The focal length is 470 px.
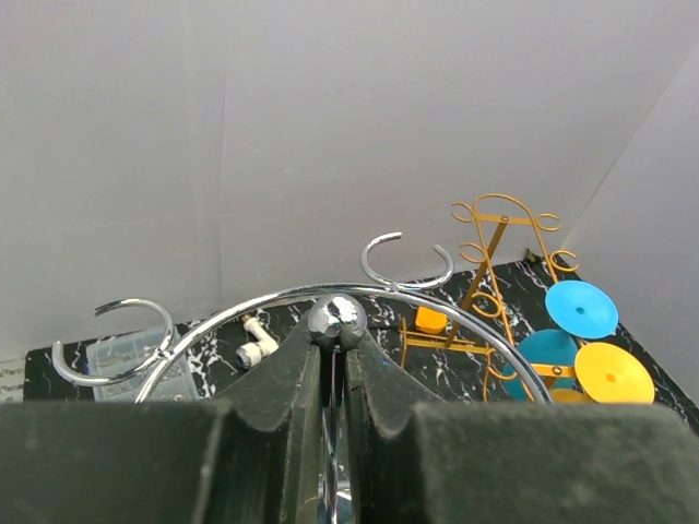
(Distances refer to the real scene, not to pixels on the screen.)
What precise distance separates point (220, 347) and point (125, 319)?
161 mm

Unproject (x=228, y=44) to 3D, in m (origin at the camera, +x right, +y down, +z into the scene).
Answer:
(-0.136, -0.246, 0.529)

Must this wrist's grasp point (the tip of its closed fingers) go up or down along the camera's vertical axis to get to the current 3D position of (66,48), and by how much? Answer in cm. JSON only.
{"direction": "up", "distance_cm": 23.7}

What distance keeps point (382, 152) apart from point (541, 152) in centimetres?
32.5

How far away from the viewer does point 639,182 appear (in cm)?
92.1

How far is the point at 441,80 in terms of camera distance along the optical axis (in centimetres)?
67.1

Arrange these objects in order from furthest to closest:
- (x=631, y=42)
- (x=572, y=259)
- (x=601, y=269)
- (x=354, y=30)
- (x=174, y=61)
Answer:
(x=572, y=259)
(x=601, y=269)
(x=631, y=42)
(x=354, y=30)
(x=174, y=61)

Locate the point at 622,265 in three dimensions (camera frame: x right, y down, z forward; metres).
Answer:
(0.566, 0.008, 0.985)

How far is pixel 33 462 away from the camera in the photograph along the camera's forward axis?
0.03m

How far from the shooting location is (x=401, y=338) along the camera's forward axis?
87.0 cm

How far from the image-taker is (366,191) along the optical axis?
2.518 ft

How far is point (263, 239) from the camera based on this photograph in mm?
757

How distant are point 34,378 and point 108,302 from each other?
0.505 ft

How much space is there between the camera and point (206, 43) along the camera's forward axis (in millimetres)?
520

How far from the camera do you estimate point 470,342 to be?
887mm

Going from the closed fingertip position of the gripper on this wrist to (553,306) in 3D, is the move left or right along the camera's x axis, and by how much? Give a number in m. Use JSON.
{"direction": "right", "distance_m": 0.226}

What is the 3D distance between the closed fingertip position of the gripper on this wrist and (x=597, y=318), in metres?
0.44

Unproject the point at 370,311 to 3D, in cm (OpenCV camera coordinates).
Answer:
(4.0, 9.6, 90.7)

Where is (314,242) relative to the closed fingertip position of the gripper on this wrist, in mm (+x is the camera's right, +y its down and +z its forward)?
(-55, -51, 655)

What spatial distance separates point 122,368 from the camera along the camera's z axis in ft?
2.27

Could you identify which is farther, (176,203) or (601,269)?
(601,269)

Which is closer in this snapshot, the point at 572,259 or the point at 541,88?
the point at 541,88

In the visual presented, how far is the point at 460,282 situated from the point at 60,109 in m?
0.77

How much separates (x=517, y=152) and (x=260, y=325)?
1.782 feet

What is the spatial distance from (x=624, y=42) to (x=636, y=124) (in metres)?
0.21

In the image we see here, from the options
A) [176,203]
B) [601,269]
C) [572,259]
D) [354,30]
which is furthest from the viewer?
[572,259]

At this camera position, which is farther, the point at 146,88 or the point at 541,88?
the point at 541,88
